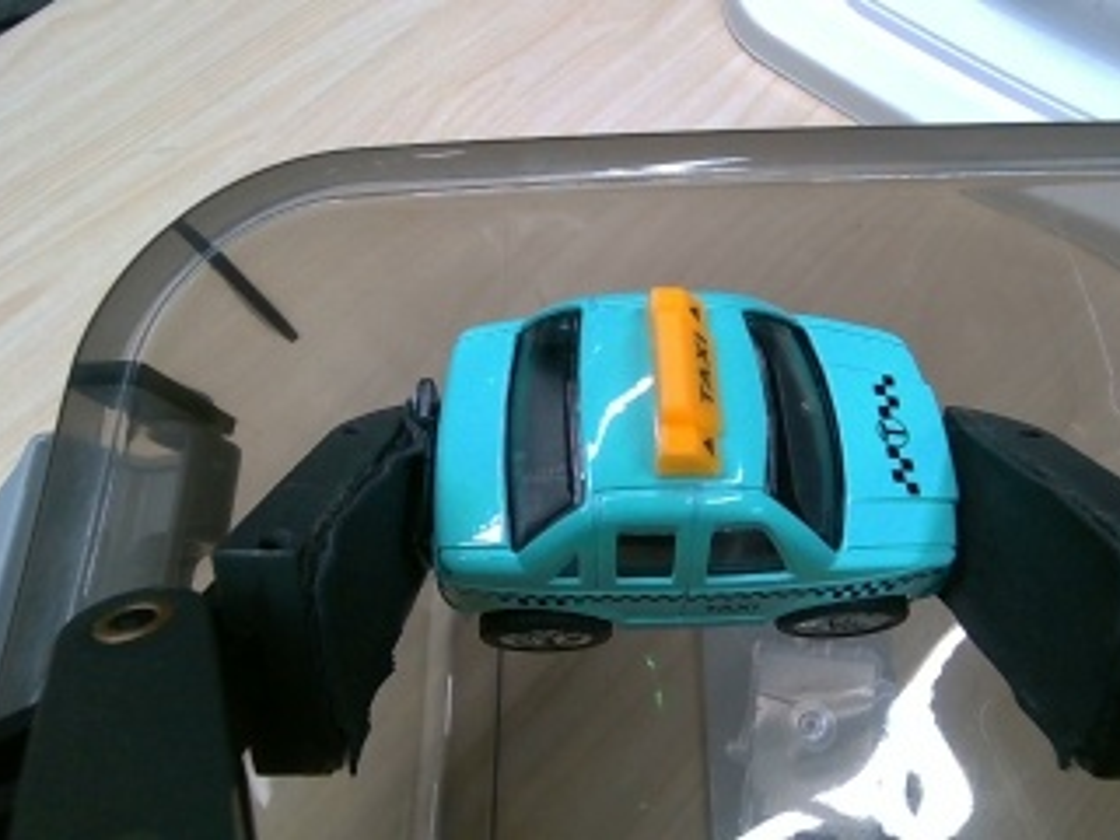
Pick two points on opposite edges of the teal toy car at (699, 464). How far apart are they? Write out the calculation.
Physical span ≈ 6.2 cm
Endpoints: (434, 478), (948, 452)
Span in pixels = √((948 - 434)² + (478 - 452)²) = 515 px
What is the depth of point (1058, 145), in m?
0.109
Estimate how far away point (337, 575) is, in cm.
7.0
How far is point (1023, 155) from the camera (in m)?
0.108
